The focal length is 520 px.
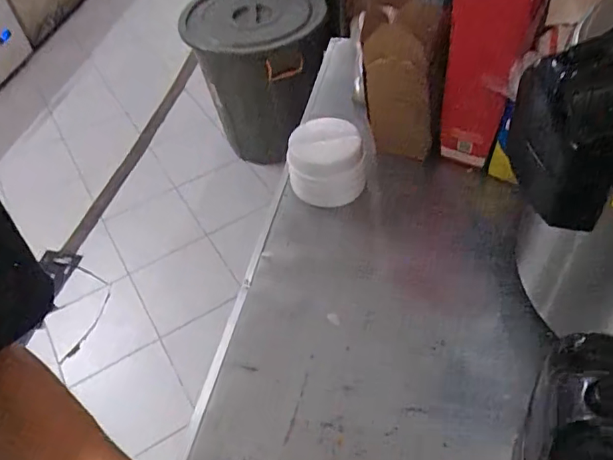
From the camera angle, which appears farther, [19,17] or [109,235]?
[19,17]

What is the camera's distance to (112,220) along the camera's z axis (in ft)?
6.38

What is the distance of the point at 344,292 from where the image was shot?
0.74 m

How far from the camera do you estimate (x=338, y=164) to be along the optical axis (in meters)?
0.80

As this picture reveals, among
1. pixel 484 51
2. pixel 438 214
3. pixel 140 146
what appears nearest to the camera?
pixel 484 51

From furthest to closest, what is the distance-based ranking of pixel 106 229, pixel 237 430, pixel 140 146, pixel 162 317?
pixel 140 146 → pixel 106 229 → pixel 162 317 → pixel 237 430

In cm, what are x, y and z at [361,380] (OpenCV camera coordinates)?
(7.0, 19.3, 66.5)

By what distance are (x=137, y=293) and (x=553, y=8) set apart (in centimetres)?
148.2

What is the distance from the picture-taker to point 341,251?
829 millimetres

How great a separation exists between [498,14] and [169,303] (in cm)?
140.3

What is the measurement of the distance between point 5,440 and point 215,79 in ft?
5.47

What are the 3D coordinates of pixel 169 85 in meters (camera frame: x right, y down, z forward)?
(-0.576, -0.607, 2.175)

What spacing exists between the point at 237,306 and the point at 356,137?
0.96 meters

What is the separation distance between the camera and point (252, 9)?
1651 mm

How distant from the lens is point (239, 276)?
5.902 feet

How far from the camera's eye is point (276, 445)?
619mm

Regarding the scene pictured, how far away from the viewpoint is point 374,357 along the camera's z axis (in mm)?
685

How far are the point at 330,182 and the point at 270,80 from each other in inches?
36.74

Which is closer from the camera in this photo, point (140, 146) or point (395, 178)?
point (395, 178)

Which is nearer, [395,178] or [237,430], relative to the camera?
[237,430]

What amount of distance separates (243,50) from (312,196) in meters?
0.93

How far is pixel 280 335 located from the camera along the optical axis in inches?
27.91

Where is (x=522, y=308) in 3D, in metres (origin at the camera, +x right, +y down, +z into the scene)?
(0.308, 0.112, 0.735)
